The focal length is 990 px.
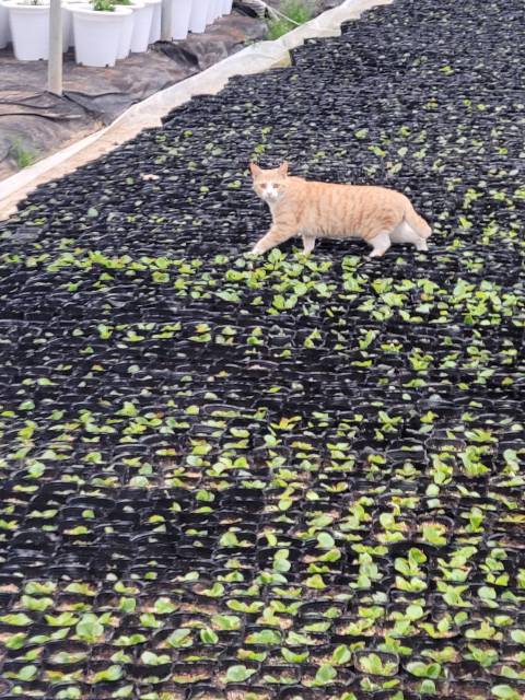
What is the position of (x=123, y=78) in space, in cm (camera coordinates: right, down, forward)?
(-135, -264, 962)

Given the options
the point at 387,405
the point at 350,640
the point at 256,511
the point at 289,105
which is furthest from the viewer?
the point at 289,105

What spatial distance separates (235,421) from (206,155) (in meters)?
3.81

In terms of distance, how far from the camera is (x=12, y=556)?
3.56 meters

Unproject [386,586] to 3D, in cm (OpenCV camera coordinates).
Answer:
(42, 81, 338)

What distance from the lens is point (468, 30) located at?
1161 cm

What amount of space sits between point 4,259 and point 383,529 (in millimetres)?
3269

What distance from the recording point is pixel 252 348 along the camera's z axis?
4977 mm

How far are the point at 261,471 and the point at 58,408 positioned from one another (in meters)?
1.07

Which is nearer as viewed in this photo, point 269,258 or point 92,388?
point 92,388

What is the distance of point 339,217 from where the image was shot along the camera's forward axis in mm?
6008

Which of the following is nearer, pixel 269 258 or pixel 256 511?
pixel 256 511

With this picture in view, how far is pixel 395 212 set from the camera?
5.89 meters

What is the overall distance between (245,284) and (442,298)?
1103 mm

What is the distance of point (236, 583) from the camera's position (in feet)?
11.2

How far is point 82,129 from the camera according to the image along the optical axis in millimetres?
8648

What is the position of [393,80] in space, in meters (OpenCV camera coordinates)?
(1.27, -2.63, 9.66)

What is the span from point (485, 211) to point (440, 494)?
3.26 metres

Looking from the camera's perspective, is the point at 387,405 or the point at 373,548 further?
the point at 387,405

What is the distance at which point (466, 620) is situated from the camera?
127 inches

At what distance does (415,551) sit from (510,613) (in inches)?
16.1

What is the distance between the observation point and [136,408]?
4484mm

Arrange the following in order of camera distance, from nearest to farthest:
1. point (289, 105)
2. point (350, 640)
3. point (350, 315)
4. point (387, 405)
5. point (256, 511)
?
1. point (350, 640)
2. point (256, 511)
3. point (387, 405)
4. point (350, 315)
5. point (289, 105)
